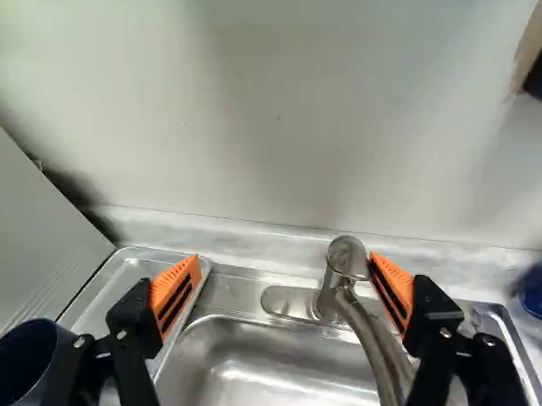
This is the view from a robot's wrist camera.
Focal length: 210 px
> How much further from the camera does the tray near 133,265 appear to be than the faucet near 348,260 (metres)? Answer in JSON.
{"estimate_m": 0.235}
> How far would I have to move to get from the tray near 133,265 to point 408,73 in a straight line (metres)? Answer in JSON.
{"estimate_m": 0.598}
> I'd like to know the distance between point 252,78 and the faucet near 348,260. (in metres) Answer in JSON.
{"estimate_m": 0.243}
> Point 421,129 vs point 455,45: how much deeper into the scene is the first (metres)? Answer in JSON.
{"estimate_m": 0.055}
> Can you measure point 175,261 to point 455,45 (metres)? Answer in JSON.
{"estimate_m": 0.553}
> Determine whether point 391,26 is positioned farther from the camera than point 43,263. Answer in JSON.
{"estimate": false}
